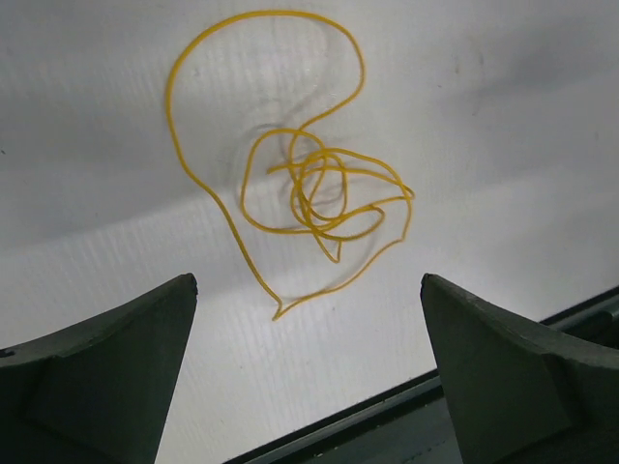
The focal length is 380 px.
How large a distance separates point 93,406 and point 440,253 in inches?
8.92

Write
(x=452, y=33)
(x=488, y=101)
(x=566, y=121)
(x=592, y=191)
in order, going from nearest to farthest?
(x=452, y=33) < (x=488, y=101) < (x=566, y=121) < (x=592, y=191)

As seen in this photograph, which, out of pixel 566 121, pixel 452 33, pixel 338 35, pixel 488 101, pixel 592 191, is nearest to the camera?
pixel 338 35

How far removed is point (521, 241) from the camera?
287 mm

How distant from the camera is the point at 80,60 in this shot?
14.3cm

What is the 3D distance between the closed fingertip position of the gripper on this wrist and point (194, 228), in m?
0.072

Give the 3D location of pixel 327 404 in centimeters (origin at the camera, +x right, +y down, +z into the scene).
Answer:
(1.2, 12.6, 28.6)

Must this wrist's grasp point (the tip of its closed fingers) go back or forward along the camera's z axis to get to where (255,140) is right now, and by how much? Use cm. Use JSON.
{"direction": "forward", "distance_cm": 3.1}

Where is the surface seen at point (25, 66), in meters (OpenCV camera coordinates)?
(-0.105, -0.063, 0.138)

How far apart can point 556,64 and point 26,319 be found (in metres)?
0.321

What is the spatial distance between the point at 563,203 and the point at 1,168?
0.344 m

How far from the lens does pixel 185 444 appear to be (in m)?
0.249

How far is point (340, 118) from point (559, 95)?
154mm

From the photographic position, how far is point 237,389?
0.245 meters

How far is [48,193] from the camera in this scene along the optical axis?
15.8 centimetres

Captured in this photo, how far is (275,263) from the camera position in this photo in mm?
214

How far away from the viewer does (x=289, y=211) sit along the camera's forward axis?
0.204 meters

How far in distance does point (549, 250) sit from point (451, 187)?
0.134 meters

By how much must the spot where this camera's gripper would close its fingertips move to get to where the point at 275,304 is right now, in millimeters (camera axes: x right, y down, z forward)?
(-20, 23, 77)

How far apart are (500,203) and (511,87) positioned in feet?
0.253

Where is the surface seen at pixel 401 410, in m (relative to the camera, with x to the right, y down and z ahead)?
(0.078, 0.149, 0.326)

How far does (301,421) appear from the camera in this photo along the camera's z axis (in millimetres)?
284

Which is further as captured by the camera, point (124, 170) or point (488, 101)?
point (488, 101)

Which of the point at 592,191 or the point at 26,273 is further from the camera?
the point at 592,191

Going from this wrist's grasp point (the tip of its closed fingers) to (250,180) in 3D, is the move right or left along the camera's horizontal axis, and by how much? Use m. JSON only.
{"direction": "left", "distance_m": 0.029}

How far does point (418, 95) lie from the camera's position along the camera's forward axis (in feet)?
0.663

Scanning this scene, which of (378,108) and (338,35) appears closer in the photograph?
(338,35)
